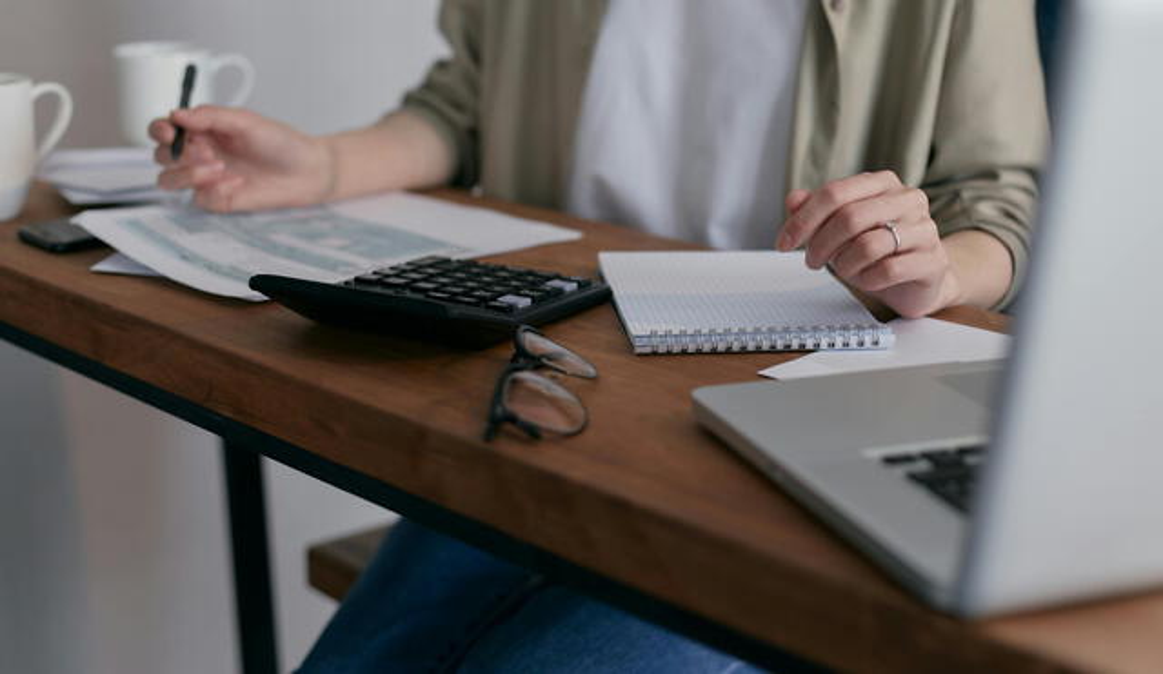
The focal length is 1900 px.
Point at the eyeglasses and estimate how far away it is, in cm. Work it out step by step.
Position in the image: (538, 389)
Edge pixels: (526, 433), (551, 340)
Apparent size = √((551 − 526)² + (433 − 340)²) = 96 px
True size ≈ 4.9 cm
Depth = focal length × true size / apparent size = 1900 × 4.9 / 96 = 97.0 cm
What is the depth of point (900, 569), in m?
0.807
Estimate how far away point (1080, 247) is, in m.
0.730
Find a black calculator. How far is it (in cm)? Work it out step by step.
Position in the image: (440, 300)
Edge pixels: (251, 286), (607, 297)
Apparent size = √((607 − 251)² + (297 − 286)²) = 356 px
True size ≈ 20.2 cm
Depth = focal length × true size / apparent size = 1900 × 20.2 / 356 = 107.8 cm
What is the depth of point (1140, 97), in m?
0.717
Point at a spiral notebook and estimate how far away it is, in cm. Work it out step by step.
Position in the image: (733, 302)
Edge pixels: (606, 280), (889, 327)
Apparent size = √((889 − 606)² + (327 − 280)²) = 287 px
True size ≈ 17.1 cm
Depth = focal length × true size / apparent size = 1900 × 17.1 / 287 = 113.2 cm
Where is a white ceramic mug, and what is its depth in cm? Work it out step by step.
Position in the image: (164, 82)
Edge pixels: (119, 91), (253, 66)
Apparent size = √((253 − 119)² + (91 − 66)²) = 136 px
True size ≈ 10.9 cm
Depth = focal length × true size / apparent size = 1900 × 10.9 / 136 = 152.3 cm
